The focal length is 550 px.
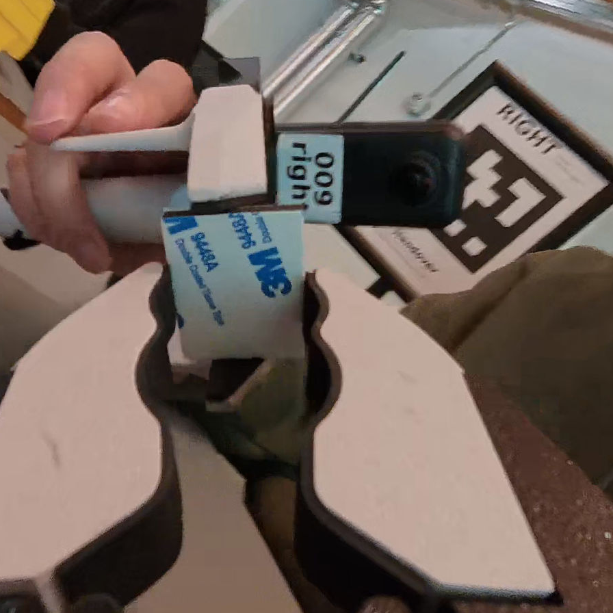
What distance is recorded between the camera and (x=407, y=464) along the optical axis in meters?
0.08

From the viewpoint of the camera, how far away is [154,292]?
110mm

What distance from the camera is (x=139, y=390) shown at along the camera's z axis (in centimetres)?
8.5

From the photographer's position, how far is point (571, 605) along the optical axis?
0.06 meters

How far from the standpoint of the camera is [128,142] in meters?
0.14

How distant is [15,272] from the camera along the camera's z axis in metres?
0.29

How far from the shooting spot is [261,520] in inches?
14.50

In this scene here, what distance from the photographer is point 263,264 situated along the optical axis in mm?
121

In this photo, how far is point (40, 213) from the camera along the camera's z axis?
0.19 metres
